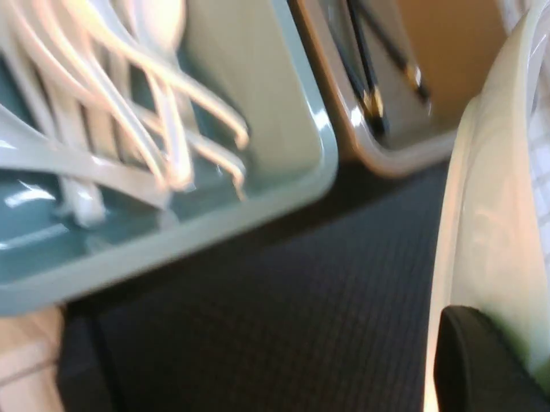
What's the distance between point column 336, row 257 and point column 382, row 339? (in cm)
8.2 cm.
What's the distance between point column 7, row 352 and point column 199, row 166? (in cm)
15.0 cm.
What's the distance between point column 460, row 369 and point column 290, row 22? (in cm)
28.1 cm.
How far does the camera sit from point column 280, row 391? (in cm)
37.2 cm.
